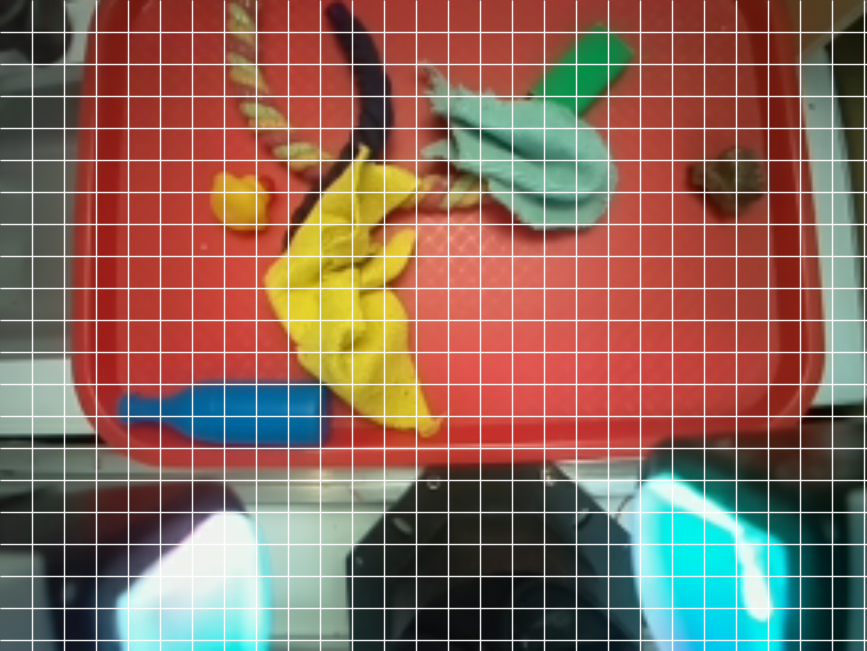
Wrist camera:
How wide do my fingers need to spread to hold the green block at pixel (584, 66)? Approximately 1.2 inches.
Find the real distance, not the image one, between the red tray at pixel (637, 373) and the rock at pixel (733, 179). Approximately 4.7 inches.
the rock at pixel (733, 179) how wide Approximately 1.4 inches.
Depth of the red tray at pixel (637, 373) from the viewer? Approximately 11.2 inches.
